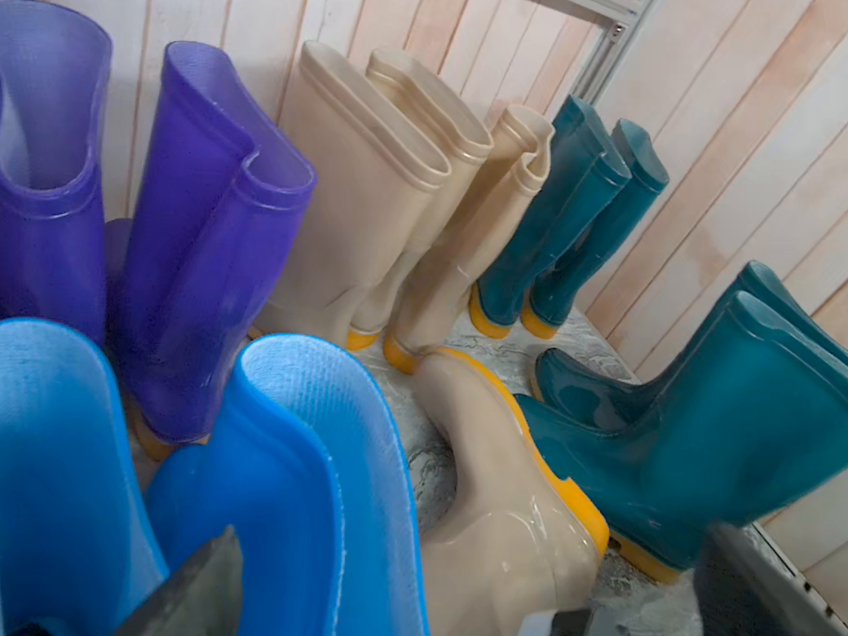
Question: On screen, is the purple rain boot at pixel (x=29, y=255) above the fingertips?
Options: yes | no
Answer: yes

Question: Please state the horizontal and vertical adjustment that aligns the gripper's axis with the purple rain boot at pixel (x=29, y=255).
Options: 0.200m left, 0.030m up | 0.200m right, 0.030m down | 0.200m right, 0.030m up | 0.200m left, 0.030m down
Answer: 0.200m left, 0.030m down

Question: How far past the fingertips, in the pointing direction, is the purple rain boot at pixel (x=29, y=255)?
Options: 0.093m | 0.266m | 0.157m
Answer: 0.157m

